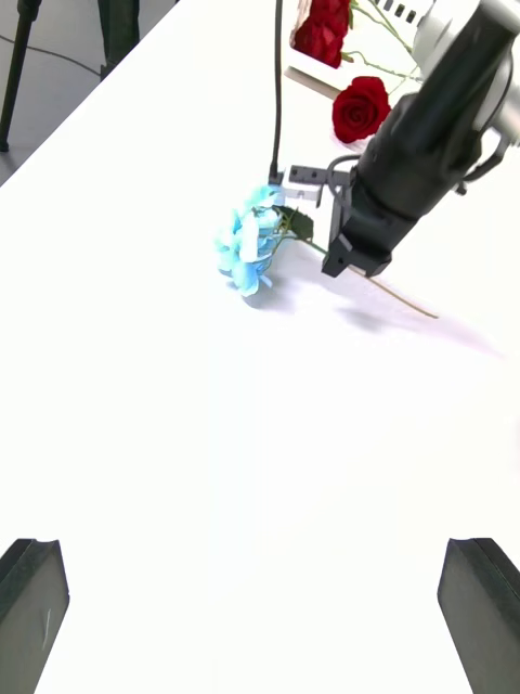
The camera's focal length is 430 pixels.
(1) What's the distance to the spot at pixel (295, 679) from the camera position in centimetres?
Solution: 35.0 centimeters
(2) How far apart, point to point, are the spot at pixel (295, 679) and the spot at pixel (452, 503) in centimetres?
Solution: 24.0 centimeters
(3) Checking: how far is the spot at pixel (101, 387) from my camera right now in centimetres?
Solution: 40.9 centimeters
(4) Need to know the nearer one: the spot at pixel (17, 447) or the spot at pixel (479, 65).
Solution: The spot at pixel (479, 65)
(5) What depth does the camera see the spot at pixel (452, 503) at in centimetres?
Solution: 46.5 centimeters
(6) Identify the one closer to the camera: the spot at pixel (364, 418) or the spot at pixel (315, 539).
Solution: The spot at pixel (315, 539)
